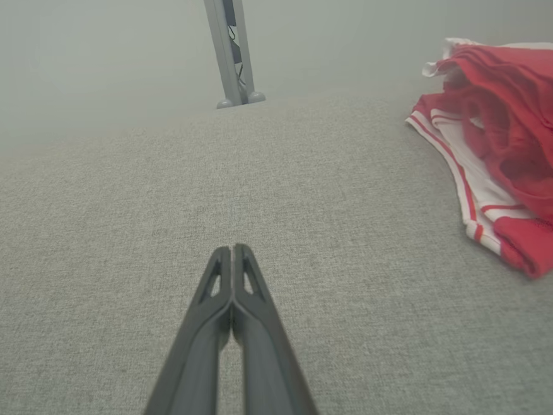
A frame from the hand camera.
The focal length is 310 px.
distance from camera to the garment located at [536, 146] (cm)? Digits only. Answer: 17.9
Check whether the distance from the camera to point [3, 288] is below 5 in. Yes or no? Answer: no
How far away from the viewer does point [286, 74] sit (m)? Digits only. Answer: 0.713
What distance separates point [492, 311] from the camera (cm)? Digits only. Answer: 16.1
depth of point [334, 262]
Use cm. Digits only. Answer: 18.5
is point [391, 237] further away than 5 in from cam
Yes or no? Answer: yes
